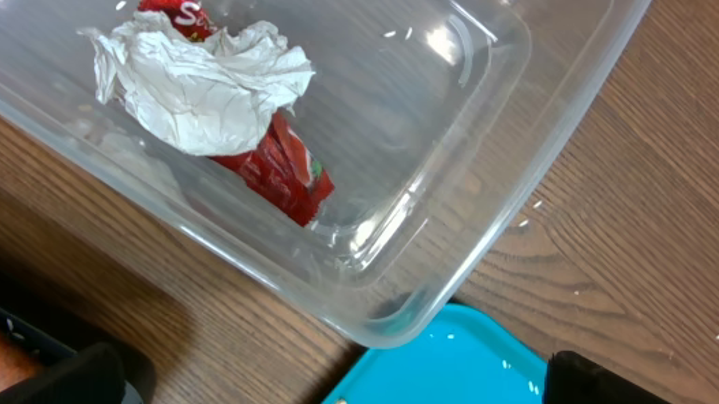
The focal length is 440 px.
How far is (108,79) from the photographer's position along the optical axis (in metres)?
0.196

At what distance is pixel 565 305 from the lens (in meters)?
0.291

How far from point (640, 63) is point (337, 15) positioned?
0.631ft

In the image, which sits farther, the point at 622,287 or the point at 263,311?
the point at 622,287

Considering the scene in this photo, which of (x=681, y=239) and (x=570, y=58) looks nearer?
(x=570, y=58)

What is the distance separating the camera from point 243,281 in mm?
259

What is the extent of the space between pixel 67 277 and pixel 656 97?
37.5 centimetres

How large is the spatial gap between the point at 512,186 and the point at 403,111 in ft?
0.358

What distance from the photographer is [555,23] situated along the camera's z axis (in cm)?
27.7

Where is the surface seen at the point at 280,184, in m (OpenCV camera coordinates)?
(-0.041, -0.009, 0.226)

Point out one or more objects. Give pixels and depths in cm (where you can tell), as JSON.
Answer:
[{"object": "black tray", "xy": [21, 326], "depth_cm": 22.5}, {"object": "white tissue", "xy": [205, 81], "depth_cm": 19.5}, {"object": "red wrapper", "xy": [280, 169], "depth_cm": 22.6}, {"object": "clear tub", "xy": [497, 198]}]

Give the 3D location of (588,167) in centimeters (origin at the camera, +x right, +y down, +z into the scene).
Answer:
(14.4, -2.2, 28.6)

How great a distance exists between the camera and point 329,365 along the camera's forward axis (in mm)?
270

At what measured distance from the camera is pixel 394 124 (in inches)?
10.39

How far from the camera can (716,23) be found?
292 mm

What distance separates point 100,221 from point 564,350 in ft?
0.978

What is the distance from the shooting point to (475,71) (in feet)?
0.881

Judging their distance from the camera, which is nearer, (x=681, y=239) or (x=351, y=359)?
(x=351, y=359)
